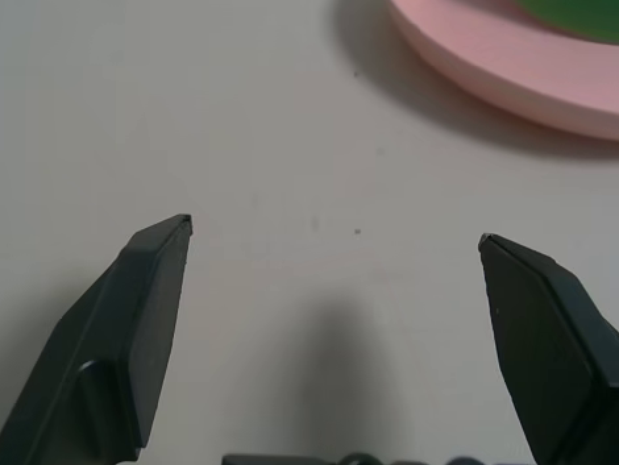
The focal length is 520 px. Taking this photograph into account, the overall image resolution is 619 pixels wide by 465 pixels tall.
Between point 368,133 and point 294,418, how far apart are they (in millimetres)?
121

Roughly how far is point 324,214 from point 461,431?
84 millimetres

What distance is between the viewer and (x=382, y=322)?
0.530 feet

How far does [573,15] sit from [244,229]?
8.14 inches

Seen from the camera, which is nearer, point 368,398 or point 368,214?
point 368,398

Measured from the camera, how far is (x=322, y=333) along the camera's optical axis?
15.8 centimetres

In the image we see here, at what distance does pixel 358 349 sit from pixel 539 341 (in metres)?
0.066

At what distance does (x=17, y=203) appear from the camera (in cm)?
18.7

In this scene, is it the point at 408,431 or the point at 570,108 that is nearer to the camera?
the point at 408,431

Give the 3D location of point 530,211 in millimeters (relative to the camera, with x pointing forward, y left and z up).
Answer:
(191, -80, 8)

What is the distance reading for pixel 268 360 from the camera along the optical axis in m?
0.153

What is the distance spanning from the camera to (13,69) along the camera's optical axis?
0.239m

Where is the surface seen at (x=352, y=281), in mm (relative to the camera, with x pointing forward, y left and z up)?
(171, -14, -16)

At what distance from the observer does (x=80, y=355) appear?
0.079 metres

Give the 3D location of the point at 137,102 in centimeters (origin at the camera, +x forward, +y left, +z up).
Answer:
(22.6, 7.6, 5.8)

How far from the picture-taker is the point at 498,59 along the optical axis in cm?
24.8

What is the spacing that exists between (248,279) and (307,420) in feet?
0.161

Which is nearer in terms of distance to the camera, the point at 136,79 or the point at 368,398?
the point at 368,398

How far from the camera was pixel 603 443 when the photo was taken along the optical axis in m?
0.083

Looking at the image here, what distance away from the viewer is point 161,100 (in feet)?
0.743

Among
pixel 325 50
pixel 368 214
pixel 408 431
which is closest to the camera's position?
pixel 408 431

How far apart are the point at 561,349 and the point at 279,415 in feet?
0.260

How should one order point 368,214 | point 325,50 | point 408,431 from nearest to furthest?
point 408,431, point 368,214, point 325,50
